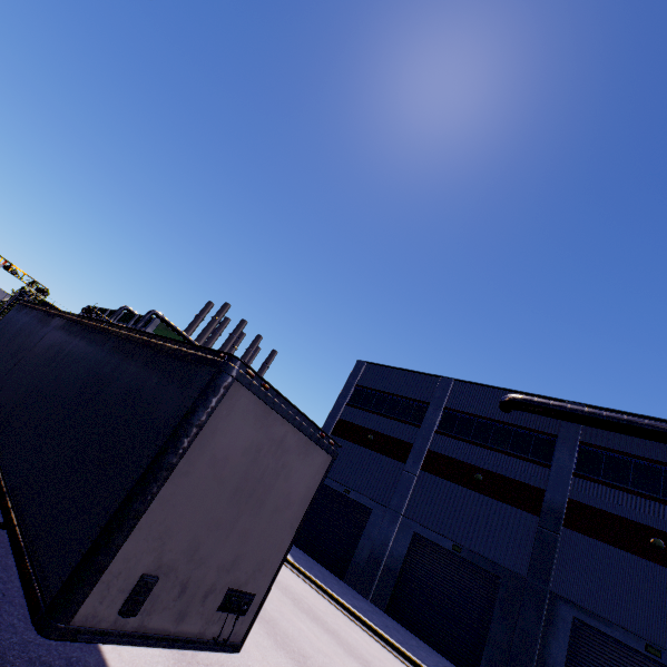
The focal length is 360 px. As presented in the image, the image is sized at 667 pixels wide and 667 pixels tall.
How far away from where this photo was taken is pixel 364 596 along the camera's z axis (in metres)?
20.8

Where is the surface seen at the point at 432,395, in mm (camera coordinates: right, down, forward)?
(7362, 4642, 26740)

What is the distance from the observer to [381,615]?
1874cm

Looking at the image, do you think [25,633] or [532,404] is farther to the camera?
[532,404]

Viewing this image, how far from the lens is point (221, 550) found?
4233mm

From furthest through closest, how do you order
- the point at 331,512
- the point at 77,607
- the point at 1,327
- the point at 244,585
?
1. the point at 331,512
2. the point at 1,327
3. the point at 244,585
4. the point at 77,607

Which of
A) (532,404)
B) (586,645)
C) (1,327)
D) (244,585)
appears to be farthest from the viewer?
(532,404)

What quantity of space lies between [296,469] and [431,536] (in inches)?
786

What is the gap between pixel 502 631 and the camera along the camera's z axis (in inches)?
682

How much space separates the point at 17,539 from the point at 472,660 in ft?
70.7

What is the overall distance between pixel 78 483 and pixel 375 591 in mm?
21961

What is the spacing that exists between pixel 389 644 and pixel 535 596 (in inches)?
309

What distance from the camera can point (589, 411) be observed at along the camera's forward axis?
19952 mm

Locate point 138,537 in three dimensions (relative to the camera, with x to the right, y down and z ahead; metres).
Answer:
(-1.90, 1.99, 3.49)

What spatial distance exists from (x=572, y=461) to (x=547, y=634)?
8.13 m

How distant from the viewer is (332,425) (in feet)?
96.1

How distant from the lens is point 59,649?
4.84 meters

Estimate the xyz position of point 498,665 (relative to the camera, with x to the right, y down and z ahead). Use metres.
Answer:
(7.51, 15.14, 16.73)

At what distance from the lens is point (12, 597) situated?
17.2ft

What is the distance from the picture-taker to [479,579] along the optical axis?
1922 cm

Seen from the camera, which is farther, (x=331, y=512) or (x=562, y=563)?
(x=331, y=512)

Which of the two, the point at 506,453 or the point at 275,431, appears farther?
the point at 506,453

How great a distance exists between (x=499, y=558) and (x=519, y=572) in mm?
1014
